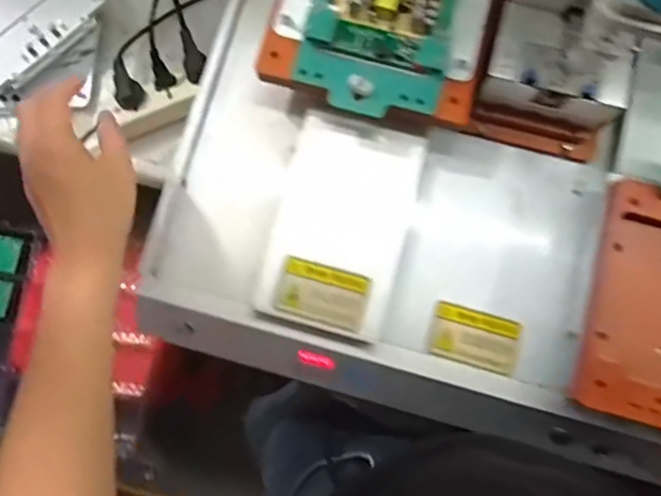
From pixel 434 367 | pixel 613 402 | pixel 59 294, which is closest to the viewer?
pixel 59 294

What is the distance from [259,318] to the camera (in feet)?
1.718

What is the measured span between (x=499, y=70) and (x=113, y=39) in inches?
20.31

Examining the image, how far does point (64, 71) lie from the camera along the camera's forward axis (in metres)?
0.689

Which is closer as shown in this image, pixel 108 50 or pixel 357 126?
pixel 357 126

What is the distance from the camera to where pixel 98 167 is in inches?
16.41

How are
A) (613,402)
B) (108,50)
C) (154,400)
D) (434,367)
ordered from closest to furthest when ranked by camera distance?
(613,402)
(434,367)
(108,50)
(154,400)

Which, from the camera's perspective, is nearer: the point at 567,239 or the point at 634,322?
the point at 634,322

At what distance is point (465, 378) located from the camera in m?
0.528

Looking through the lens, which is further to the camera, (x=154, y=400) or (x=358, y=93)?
(x=154, y=400)

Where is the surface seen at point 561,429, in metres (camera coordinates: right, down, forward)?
(0.214, 0.167, 0.533)

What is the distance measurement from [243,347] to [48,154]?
25.6 cm

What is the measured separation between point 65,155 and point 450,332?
1.208 ft

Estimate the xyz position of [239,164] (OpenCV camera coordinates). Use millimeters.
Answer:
(-94, -86, 555)

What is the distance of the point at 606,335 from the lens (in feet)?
1.586

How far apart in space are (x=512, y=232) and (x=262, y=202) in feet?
0.818

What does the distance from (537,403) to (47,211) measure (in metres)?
0.451

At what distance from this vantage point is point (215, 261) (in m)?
0.537

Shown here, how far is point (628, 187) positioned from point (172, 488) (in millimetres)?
1307

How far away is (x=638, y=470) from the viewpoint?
54.9cm

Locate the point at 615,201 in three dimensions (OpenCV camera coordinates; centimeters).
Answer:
(25.0, -4.2, 49.1)

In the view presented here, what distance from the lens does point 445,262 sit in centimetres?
53.8

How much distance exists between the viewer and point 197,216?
21.40 inches
